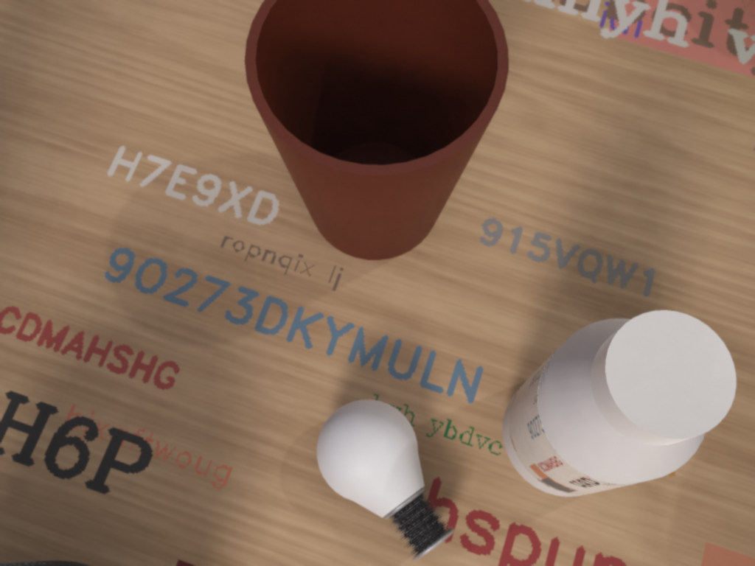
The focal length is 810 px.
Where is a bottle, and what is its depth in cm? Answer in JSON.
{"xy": [619, 404], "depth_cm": 18.4}
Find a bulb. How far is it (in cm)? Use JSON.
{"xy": [380, 469], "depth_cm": 25.3}
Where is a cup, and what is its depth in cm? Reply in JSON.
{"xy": [376, 108], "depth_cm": 29.8}
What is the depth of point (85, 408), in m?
0.289
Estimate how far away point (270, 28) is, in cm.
23.0
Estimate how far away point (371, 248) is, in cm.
29.0
